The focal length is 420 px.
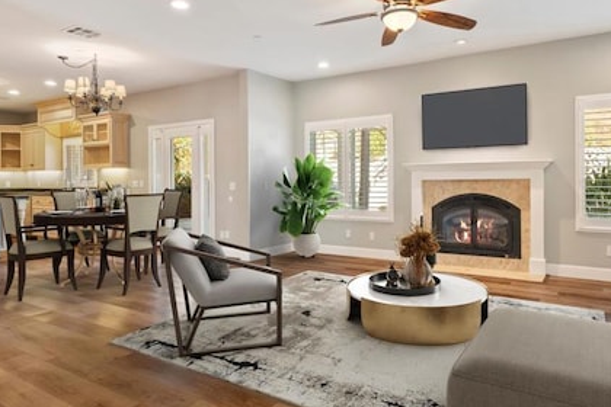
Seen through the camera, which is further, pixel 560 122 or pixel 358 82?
pixel 358 82

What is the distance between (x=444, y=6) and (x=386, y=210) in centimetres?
318

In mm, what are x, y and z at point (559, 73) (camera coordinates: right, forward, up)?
(3164, 4912, 1621)

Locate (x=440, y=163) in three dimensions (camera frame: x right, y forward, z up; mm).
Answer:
(1909, 5789, 569)

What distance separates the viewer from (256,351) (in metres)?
3.13

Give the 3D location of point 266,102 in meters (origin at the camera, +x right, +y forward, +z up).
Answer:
(-0.59, 6.91, 1.65)

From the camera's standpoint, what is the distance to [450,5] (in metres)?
3.97

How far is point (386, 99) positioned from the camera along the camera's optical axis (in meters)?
6.38

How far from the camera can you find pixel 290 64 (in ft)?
20.5

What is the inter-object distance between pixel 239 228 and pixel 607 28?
561 cm

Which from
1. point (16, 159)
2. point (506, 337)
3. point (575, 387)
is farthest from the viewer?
point (16, 159)

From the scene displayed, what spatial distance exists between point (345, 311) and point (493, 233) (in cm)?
277

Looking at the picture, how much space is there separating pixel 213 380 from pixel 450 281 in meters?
2.07

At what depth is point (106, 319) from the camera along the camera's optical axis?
157 inches

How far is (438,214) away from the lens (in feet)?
19.4

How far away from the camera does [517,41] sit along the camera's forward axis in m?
4.96

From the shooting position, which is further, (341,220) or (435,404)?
(341,220)

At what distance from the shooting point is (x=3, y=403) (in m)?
2.58

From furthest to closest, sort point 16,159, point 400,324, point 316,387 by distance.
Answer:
1. point 16,159
2. point 400,324
3. point 316,387

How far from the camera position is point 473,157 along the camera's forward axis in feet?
18.5

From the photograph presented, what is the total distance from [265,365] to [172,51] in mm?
4366

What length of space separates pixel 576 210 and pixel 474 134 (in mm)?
1578
